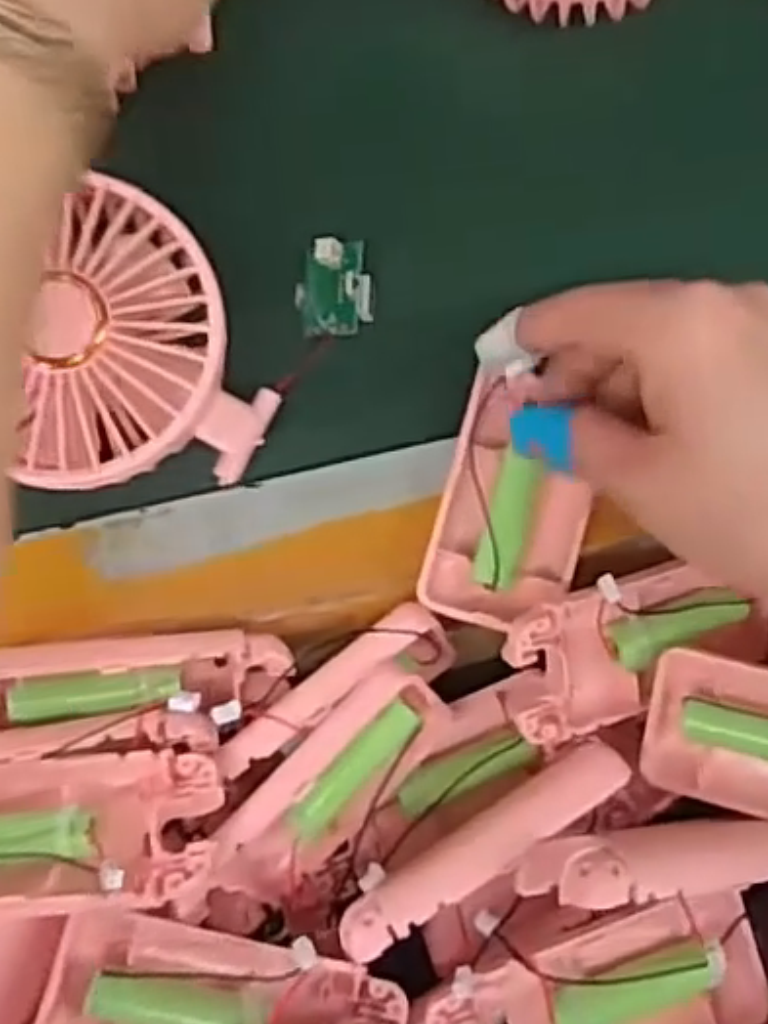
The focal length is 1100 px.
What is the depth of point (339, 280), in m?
0.346
